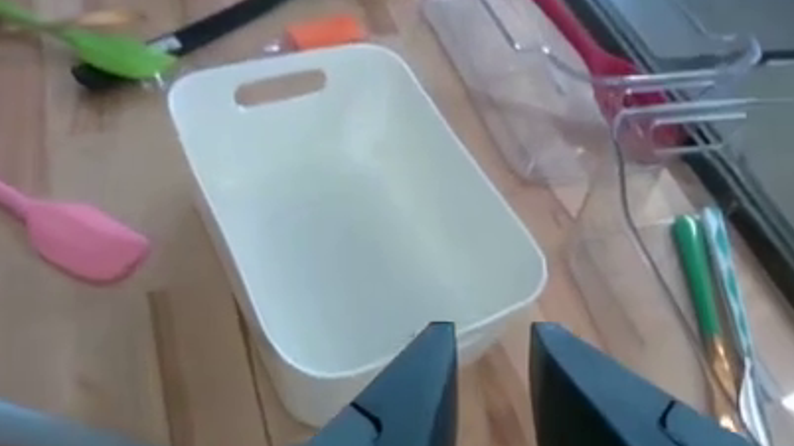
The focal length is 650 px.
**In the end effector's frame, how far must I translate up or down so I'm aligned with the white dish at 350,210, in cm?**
Go 7 centimetres down.

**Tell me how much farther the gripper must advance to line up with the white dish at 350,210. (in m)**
About 0.30 metres, forward only.

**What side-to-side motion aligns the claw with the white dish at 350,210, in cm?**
Just about 7 centimetres to the left.

